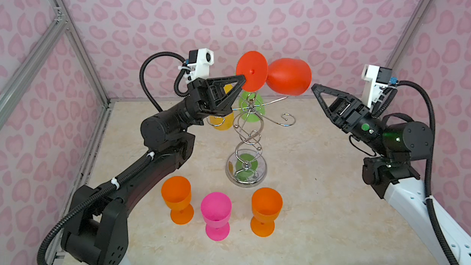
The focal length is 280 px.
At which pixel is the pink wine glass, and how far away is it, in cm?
(217, 206), 77.4 cm
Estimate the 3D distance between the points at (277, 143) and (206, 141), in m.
0.272
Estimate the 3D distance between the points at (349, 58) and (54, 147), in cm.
112.0
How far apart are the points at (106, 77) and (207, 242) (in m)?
0.779
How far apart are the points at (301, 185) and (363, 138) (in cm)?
42.9
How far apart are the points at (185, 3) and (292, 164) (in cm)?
67.0
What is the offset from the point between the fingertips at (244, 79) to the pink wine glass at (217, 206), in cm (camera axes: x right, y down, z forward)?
-6.0, 31.1, 23.2
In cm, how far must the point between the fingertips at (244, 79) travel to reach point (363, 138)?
27.7
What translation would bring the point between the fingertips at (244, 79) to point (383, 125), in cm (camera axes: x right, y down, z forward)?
28.3, 8.8, 3.2
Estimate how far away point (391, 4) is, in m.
0.951
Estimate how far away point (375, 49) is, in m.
1.082
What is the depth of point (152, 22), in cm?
99.2
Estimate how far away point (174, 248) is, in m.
0.844
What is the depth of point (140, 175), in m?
0.522
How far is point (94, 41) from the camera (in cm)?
104.3
